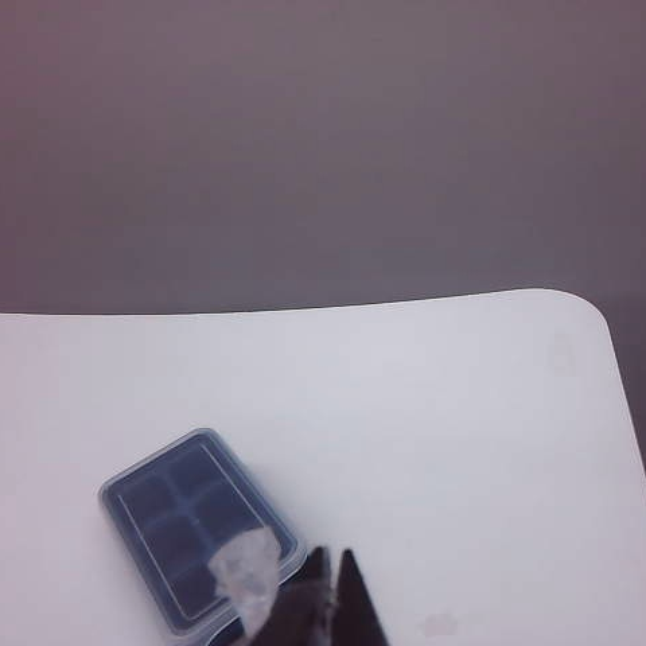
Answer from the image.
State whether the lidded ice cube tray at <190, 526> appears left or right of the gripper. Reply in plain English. Measured against the claw, the lidded ice cube tray at <190, 526> lies left.
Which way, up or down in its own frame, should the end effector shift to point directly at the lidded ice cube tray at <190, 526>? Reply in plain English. To aim directly at the lidded ice cube tray at <190, 526>, the end effector must shift, in its own frame, down.
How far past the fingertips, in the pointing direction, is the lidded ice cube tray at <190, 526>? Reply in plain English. The lidded ice cube tray at <190, 526> lies ahead of the gripper tips, along the gripper axis, by 13.9 centimeters.
